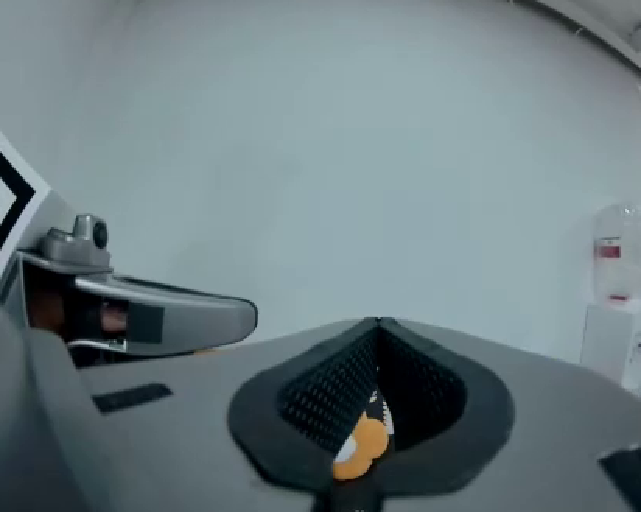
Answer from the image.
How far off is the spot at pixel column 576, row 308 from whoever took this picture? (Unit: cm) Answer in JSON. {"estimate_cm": 70.3}
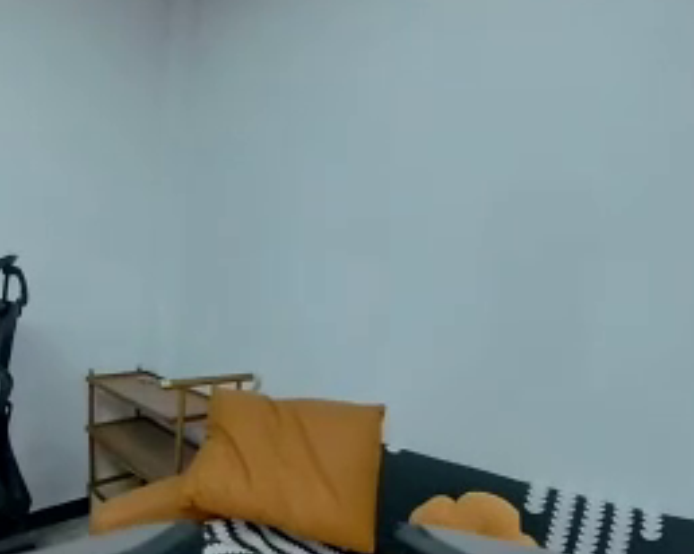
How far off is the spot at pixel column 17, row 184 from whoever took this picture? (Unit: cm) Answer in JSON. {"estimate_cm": 131.7}
